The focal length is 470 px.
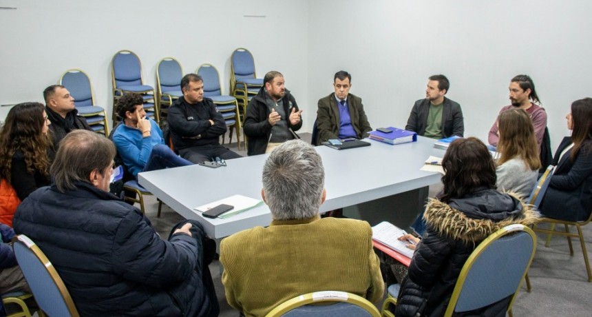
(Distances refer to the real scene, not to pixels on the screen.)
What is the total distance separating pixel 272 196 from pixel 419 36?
16.0 feet

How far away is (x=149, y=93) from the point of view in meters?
5.91

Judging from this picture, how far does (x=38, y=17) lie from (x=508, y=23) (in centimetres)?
525

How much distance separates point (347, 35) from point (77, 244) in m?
5.77

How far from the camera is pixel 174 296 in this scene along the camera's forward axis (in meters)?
1.71

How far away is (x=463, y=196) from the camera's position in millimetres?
1777

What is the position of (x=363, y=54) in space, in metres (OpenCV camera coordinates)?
(0.95, -1.46, 6.54)

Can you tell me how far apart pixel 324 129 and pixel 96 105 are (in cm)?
329

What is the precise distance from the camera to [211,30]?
6.60m

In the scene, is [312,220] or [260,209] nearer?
[312,220]

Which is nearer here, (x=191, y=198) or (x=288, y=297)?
(x=288, y=297)

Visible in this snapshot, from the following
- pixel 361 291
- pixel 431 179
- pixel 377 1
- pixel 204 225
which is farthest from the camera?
pixel 377 1

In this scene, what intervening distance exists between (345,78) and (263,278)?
3.21 meters

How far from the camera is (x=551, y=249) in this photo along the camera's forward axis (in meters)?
3.32

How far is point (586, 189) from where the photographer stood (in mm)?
2840

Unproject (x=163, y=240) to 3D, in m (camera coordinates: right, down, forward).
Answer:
(-0.49, 0.30, 1.71)

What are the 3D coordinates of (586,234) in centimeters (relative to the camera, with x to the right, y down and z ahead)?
(226, 59, 363)

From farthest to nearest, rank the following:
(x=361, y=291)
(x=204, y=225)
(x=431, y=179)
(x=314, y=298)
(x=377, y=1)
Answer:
(x=377, y=1) > (x=431, y=179) > (x=204, y=225) > (x=361, y=291) > (x=314, y=298)

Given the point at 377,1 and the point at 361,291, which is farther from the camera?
the point at 377,1

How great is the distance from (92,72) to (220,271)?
4135mm

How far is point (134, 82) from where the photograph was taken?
6023 mm

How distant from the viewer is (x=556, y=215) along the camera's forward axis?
2896 mm

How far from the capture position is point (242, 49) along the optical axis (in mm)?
6812
